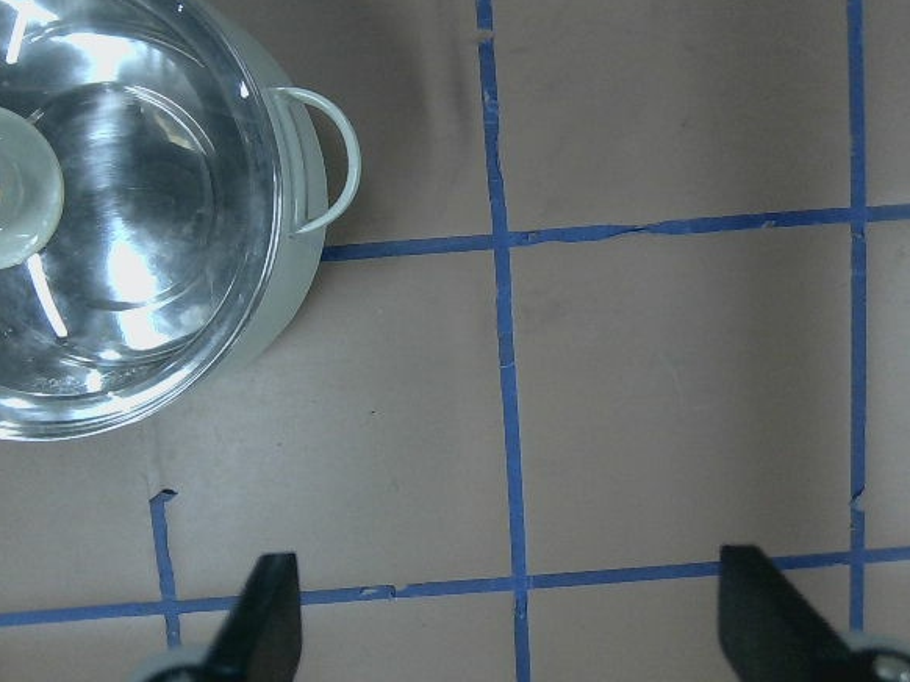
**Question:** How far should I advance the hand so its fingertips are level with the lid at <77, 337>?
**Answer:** 26.9 centimeters

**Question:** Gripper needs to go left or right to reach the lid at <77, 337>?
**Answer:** left

